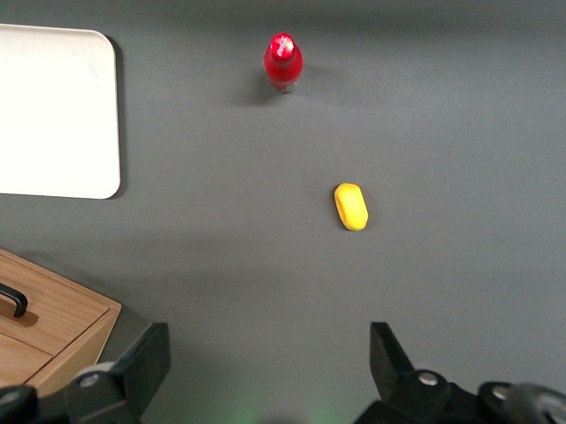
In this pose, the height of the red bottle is 16.9 centimetres.
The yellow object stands 4.5 centimetres high.
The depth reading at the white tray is 56.0 centimetres.
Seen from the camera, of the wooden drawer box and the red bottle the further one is the wooden drawer box.
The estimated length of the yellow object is 8.1 centimetres.
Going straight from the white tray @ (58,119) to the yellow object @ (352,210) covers 50.7 centimetres.
